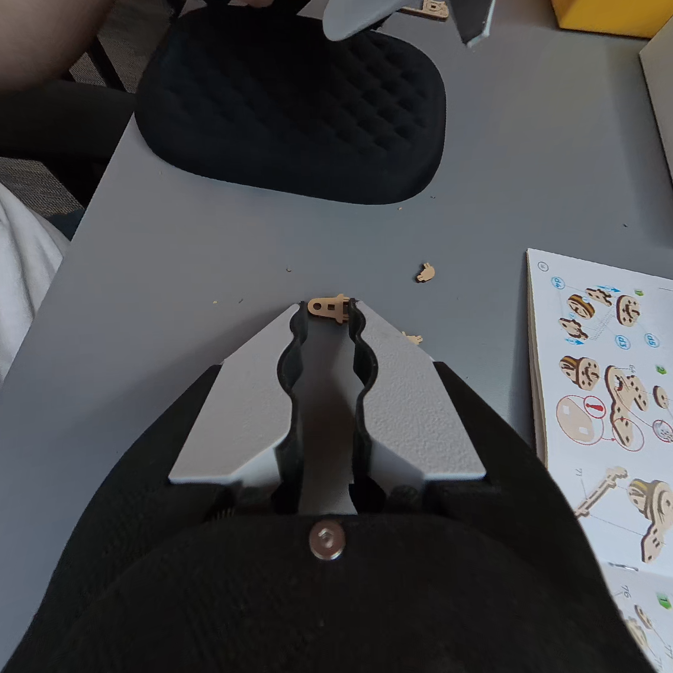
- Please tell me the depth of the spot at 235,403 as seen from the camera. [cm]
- 8.1 cm.
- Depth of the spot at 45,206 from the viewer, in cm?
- 92.8 cm.
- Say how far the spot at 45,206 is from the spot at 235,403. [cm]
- 131.3 cm.
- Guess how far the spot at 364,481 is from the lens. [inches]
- 5.3 in.
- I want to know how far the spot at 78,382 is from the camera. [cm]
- 13.6 cm.
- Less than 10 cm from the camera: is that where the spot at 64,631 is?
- Yes.
